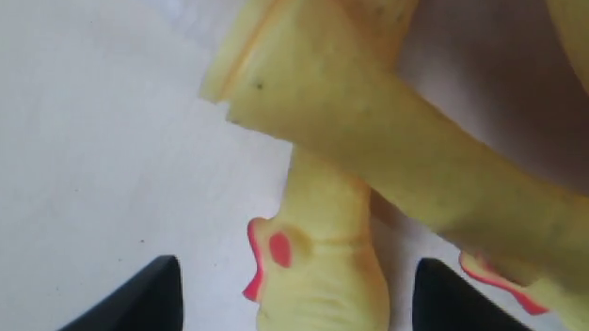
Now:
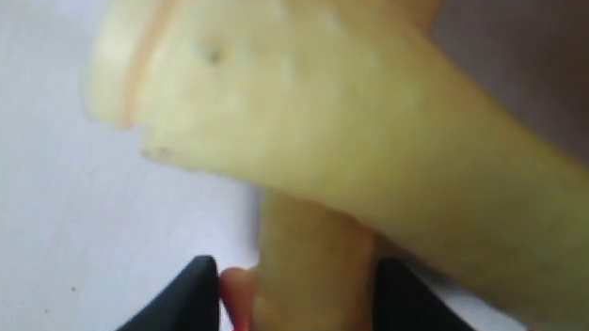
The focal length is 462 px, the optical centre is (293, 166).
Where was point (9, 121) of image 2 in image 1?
[104, 111]
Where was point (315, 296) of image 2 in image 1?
[332, 221]
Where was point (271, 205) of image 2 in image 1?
[304, 160]
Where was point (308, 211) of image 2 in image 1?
[328, 163]
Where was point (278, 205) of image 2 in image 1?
[309, 160]
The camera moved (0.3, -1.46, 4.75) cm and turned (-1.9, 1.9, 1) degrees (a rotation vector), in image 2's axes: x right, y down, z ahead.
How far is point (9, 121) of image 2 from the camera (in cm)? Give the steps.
Match in image 1: (104, 111)
Lens distortion: small
With the camera's turn undone = (104, 111) rotated by (1.9, -1.9, -1) degrees = (84, 98)
Shift in x = 84 - 9 = 75 px
Pixels from centre = 84 - 293 = -209 px
Depth = (focal length × move right - pixels from centre × move ahead) / shift = (462 × 0.3 - (-209) × 4.75) / 75 = (138.6 - (-992.75)) / 75 = 1131.35 / 75 = 15.1 cm
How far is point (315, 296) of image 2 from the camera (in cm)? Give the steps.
Match in image 1: (332, 221)
Lens distortion: small
With the camera's turn undone = (332, 221) rotated by (1.9, -1.9, -1) degrees = (317, 205)
Shift in y = 205 - 296 = -91 px
Pixels from centre = 205 - 166 = 39 px
Depth = (focal length × move down - pixels from centre × move ahead) / shift = (462 × (-1.46) - 39 × 4.75) / (-91) = (-674.52 - 185.25) / (-91) = -859.77 / (-91) = 9.4 cm
